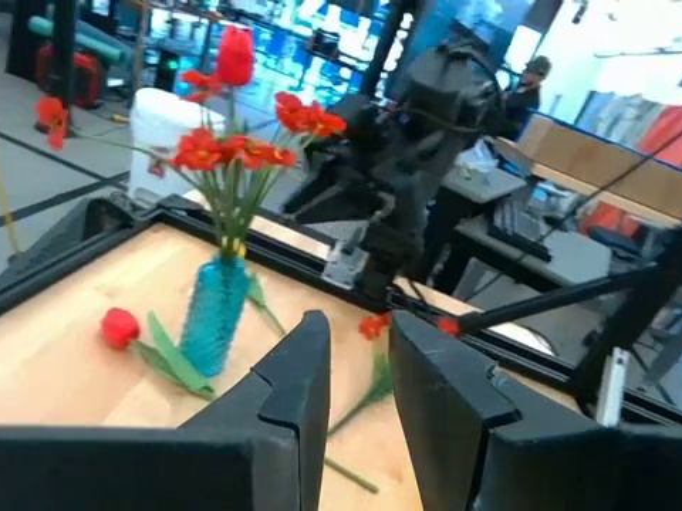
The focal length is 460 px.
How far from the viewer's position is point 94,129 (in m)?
3.383

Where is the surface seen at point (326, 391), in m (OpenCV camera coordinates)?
(-0.003, 0.026, 0.087)

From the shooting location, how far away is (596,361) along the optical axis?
76.3cm

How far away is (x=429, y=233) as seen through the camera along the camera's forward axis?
1310 millimetres

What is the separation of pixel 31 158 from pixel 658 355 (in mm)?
4120

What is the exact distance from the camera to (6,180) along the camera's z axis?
91.30 inches

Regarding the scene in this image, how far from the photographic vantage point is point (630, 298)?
0.717m

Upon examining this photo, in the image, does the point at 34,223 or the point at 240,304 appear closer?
the point at 240,304

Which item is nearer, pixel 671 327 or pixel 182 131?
pixel 182 131

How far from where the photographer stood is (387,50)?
1.203 metres

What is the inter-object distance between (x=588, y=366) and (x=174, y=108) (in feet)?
8.087

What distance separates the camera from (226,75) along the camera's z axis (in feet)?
1.158

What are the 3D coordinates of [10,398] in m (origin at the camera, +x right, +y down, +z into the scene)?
(-0.288, 0.125, 0.381)

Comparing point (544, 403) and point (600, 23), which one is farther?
point (600, 23)

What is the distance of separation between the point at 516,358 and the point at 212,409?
2.682 ft

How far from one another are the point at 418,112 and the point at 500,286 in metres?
0.858

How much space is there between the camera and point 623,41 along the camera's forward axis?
371.2 centimetres

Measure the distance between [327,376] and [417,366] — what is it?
17 mm

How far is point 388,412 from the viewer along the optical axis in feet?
1.841

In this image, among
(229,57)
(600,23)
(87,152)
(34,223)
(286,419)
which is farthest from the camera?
(600,23)

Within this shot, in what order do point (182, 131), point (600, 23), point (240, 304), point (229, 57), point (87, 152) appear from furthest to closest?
point (600, 23)
point (87, 152)
point (182, 131)
point (240, 304)
point (229, 57)

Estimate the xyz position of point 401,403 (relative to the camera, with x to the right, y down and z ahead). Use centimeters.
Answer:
(1.3, 3.1, 9.8)

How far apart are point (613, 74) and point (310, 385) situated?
14.825 feet
